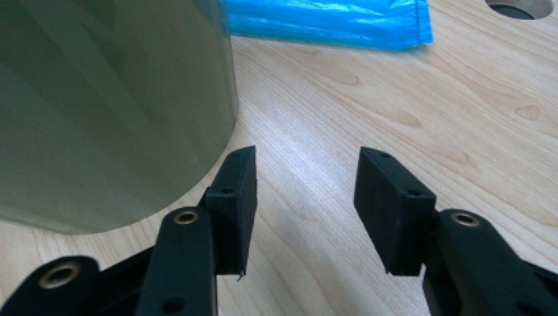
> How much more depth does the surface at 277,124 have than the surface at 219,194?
about 11.2 cm
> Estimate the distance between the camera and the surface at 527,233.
about 14.0 cm
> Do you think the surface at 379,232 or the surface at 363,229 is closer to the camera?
the surface at 379,232
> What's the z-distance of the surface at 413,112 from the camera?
about 18.3 cm
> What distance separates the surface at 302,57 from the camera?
about 21.6 cm
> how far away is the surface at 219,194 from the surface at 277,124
about 11.7 cm
